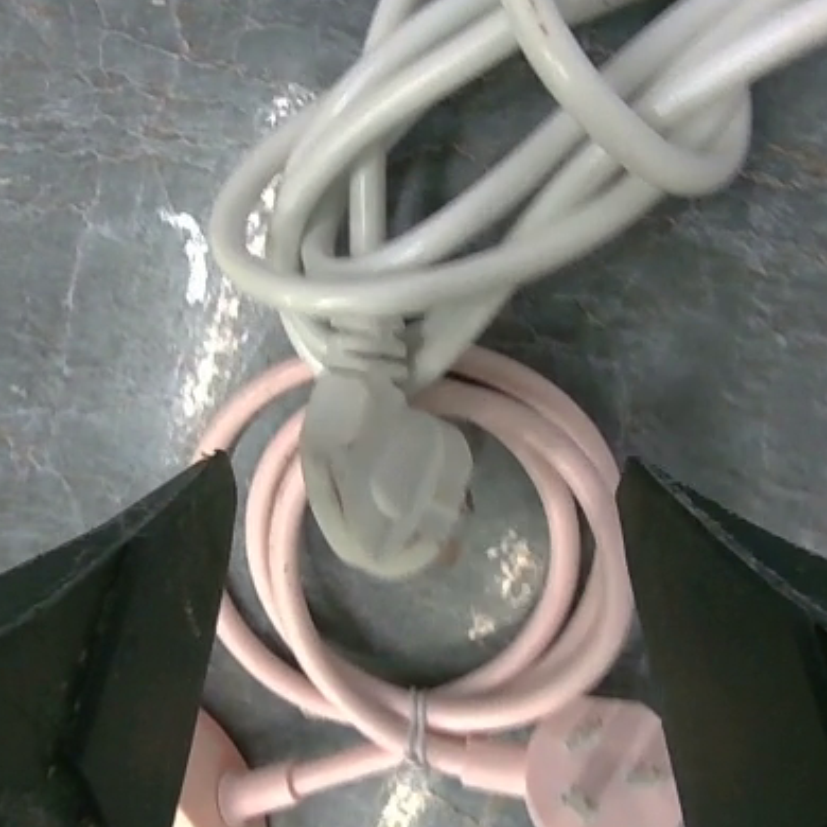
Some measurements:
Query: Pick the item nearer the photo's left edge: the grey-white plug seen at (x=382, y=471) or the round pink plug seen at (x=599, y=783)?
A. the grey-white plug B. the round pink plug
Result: A
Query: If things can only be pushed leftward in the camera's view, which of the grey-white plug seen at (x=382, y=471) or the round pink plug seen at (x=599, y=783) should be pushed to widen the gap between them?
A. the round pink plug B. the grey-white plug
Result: B
